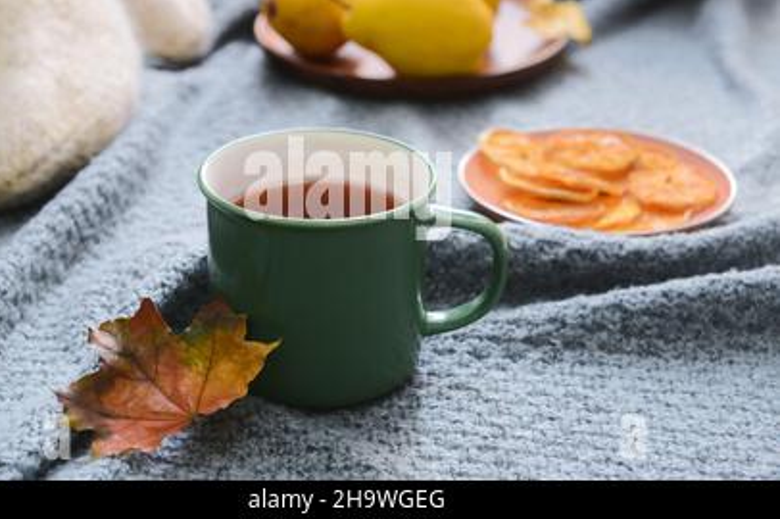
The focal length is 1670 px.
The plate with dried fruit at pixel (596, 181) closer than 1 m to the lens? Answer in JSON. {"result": true}
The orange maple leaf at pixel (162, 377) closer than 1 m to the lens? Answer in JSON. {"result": true}
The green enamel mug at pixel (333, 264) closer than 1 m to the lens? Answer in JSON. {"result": true}
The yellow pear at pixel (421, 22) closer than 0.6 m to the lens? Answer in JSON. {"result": false}
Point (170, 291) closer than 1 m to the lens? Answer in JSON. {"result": true}
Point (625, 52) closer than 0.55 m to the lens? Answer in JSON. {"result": false}
